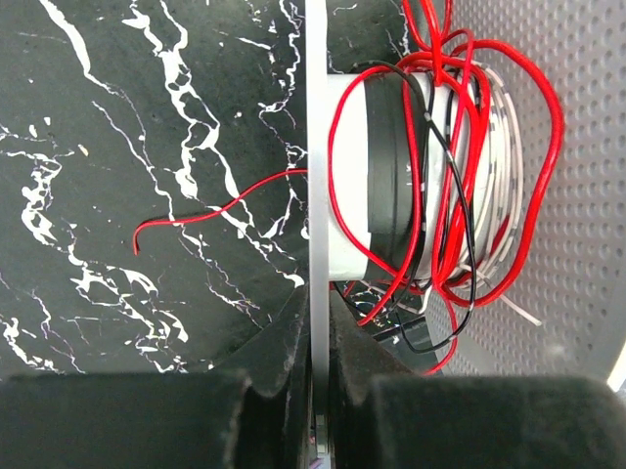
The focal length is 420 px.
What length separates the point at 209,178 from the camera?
0.901 ft

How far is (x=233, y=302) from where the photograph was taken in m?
0.33

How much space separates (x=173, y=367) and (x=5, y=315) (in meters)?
0.13

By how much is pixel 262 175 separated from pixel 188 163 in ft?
0.15

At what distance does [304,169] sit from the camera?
274 millimetres

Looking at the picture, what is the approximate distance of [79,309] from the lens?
0.32 meters

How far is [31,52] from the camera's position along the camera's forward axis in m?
0.23

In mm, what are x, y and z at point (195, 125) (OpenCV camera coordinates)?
(-71, -66, 257)

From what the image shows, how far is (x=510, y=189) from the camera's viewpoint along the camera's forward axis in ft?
0.48

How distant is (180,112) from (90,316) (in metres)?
0.18

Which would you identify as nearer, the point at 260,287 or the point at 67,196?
the point at 67,196

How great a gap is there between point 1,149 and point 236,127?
143mm

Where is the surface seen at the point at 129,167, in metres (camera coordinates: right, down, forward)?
(-0.115, -0.042, 0.269)

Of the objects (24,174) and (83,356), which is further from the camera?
(83,356)

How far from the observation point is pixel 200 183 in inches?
10.87

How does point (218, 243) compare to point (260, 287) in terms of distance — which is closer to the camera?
point (218, 243)

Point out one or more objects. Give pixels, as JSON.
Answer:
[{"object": "red cable", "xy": [413, 148]}]

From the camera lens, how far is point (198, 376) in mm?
34
